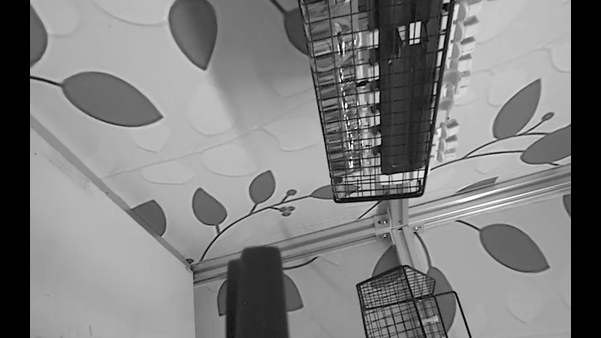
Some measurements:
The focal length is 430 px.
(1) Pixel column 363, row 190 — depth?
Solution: ~44.3cm.
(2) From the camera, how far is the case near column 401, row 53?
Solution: ~32.5cm.
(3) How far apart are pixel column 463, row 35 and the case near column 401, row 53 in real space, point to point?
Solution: ~4.3cm.
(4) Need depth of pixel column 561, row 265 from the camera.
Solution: ~75.4cm.
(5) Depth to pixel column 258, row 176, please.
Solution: ~68.0cm.
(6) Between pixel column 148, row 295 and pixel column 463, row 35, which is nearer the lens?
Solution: Pixel column 463, row 35.
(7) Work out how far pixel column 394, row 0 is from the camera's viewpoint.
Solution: ~29.6cm.
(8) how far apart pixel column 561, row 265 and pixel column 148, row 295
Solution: ~67.8cm.
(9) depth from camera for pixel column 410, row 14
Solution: ~30.4cm.
